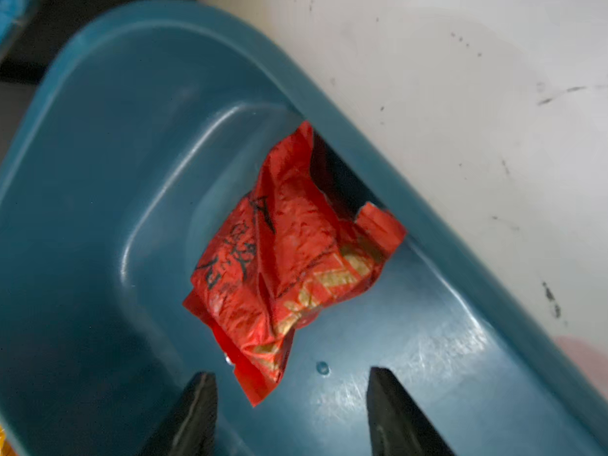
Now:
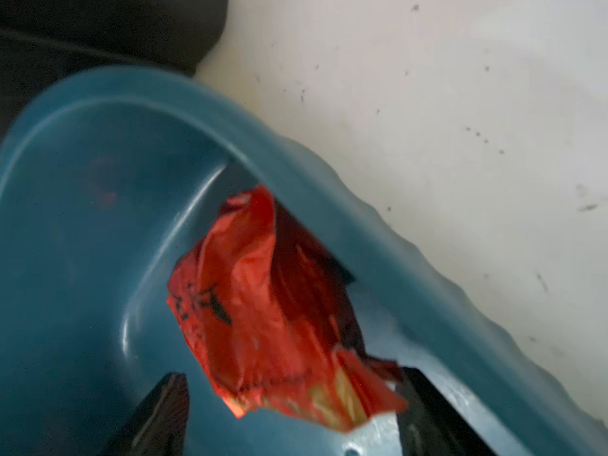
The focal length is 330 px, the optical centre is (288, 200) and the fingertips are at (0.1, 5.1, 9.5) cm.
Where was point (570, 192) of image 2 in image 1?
[532, 88]
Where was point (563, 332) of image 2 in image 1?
[519, 210]
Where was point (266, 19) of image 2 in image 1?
out of view
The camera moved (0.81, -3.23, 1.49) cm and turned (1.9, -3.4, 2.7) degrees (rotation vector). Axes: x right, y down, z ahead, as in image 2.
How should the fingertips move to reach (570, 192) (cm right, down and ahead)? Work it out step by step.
In image 1: (532, 88)
Lens distortion: small
Without the rotation = (532, 88) rotated by (-1.9, 3.4, -2.7) degrees = (555, 83)
Disparity in y = 83 - 192 = -109 px
Pixels from centre = 83 - 200 = -117 px
Depth = (focal length * move down - pixels from centre * move ahead) / disparity = (330 * (-3.23) - (-117) * 1.49) / (-109) = (-1065.9 - (-174.33)) / (-109) = -891.57 / (-109) = 8.2 cm
Right of the camera = (x - centre x) * depth / focal length = (570 - 288) * 8.2 / 330 = 7.0 cm
Down from the camera = (y - centre y) * depth / focal length = (192 - 200) * 8.2 / 330 = -0.2 cm
From the fingertips = (right, down, depth) - fingertips = (7.0, -0.2, 8.2) - (0.1, 5.1, 9.5) = (6.9, -5.3, -1.3) cm
If I closed now, would that point be between the fingertips? no
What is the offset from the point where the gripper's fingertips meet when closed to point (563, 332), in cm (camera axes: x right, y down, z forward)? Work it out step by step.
In image 1: (519, 210)
Lens distortion: small
Without the rotation = (519, 210) rotated by (-1.9, 3.4, -2.7) degrees = (550, 210)
Disparity in y = 210 - 332 = -122 px
Pixels from centre = 210 - 200 = 10 px
Depth = (focal length * move down - pixels from centre * move ahead) / disparity = (330 * (-3.23) - 10 * 1.49) / (-122) = (-1065.9 - 14.9) / (-122) = -1080.8 / (-122) = 8.9 cm
Right of the camera ≈ 7.4 cm
Down from the camera ≈ 3.3 cm
From the fingertips = (right, down, depth) - fingertips = (7.4, 3.3, 8.9) - (0.1, 5.1, 9.5) = (7.3, -1.8, -0.6) cm
If I closed now, would that point be between the fingertips? no
